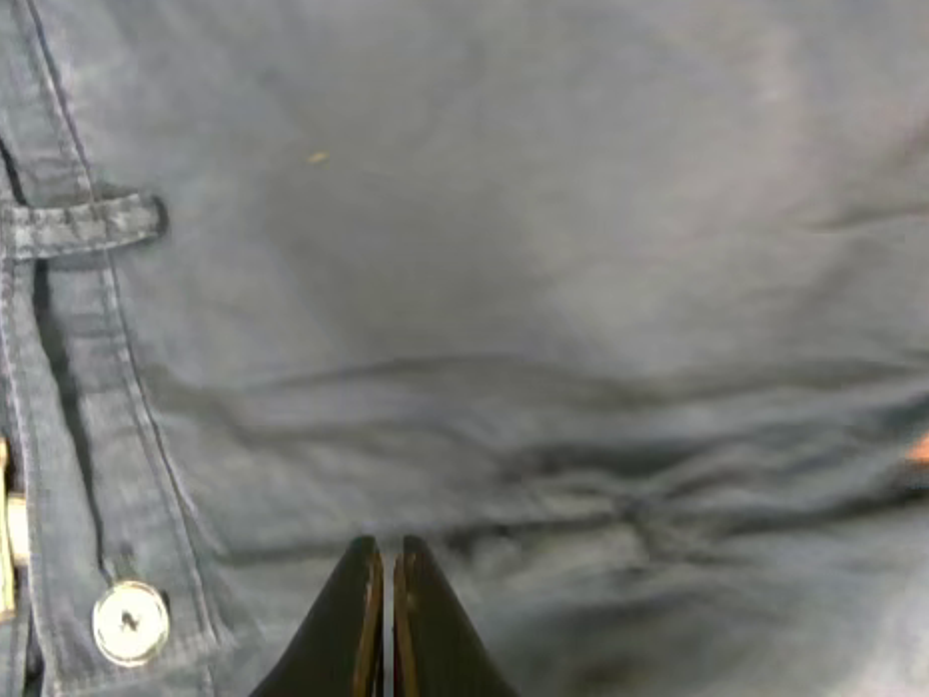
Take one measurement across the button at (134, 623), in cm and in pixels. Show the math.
True span ≈ 1.8 cm
Endpoints: (92, 623), (168, 623)
Apparent span = 168 - 92 = 76 px
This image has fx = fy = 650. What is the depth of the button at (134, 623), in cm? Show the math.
Distance = focal length · true span / apparent span = 650 · 1.8 / 76 = 15.4 cm
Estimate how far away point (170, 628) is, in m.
0.17
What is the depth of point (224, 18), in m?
0.18
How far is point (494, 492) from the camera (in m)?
0.21
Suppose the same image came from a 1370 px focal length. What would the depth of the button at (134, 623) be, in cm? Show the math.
Distance = focal length · true span / apparent span = 1370 · 1.8 / 76 = 32.4 cm
